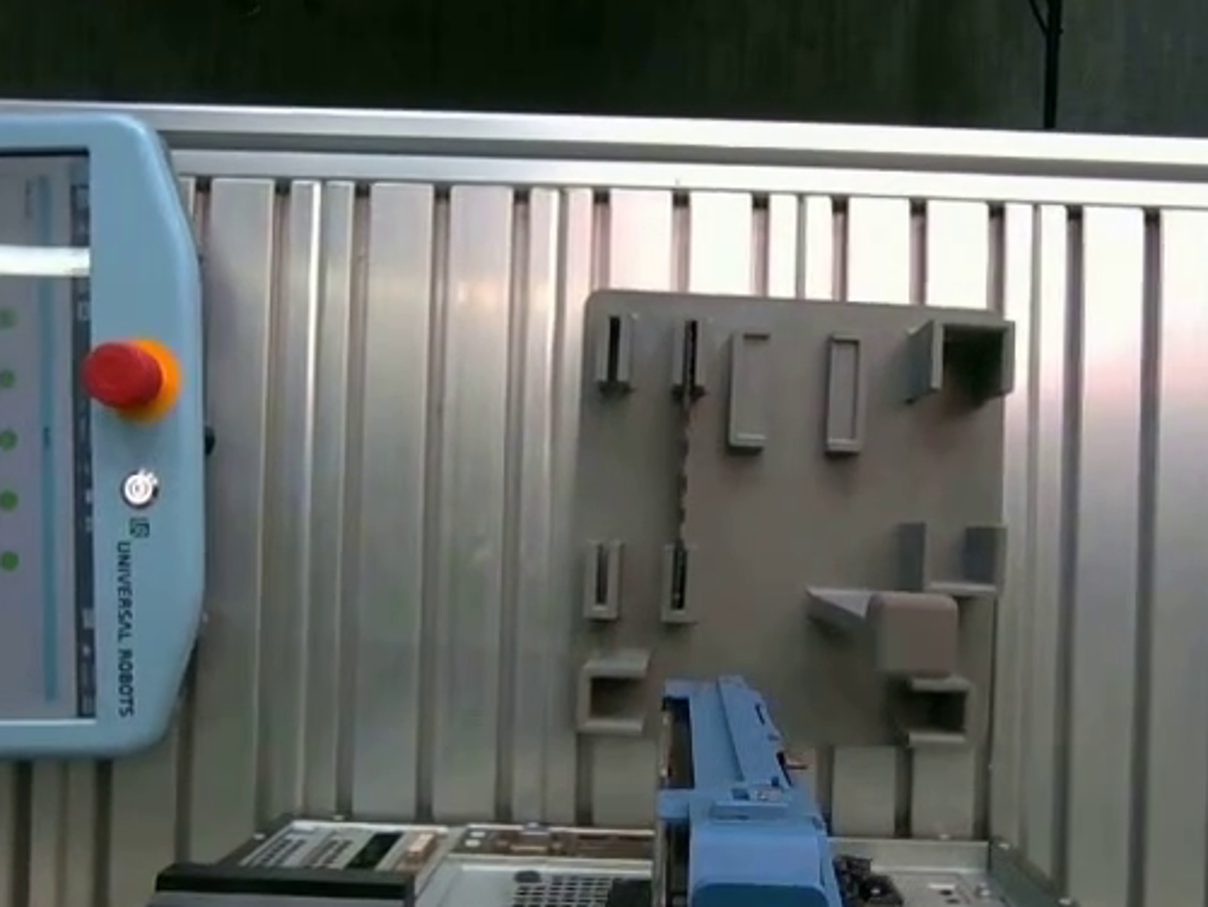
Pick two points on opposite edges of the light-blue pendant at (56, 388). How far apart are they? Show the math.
Real size ≈ 29.0 cm
Edges: (56, 114), (56, 756)
Size in pixels = 756 − 114 = 642 px
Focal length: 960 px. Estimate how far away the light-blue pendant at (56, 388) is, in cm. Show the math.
Depth = focal length × real size ÷ size in pixels = 960 × 29.0 ÷ 642 = 43.4 cm
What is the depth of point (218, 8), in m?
1.284
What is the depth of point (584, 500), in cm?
46.3
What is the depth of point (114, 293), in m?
0.425
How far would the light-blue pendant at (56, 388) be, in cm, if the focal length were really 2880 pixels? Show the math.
Depth = focal length × real size ÷ size in pixels = 2880 × 29.0 ÷ 642 = 130.1 cm
